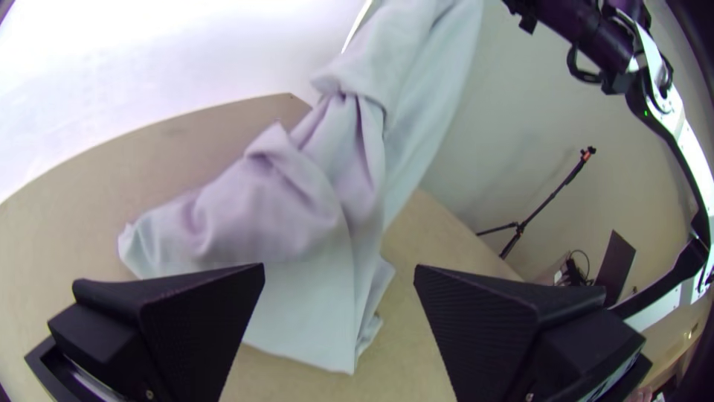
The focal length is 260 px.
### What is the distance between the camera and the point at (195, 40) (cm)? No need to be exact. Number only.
29

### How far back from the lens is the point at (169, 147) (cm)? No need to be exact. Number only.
28

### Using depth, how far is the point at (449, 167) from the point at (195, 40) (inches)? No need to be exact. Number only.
66

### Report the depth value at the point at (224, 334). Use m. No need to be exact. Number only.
0.07

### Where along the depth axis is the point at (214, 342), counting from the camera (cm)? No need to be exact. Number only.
6

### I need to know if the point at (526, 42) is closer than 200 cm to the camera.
yes

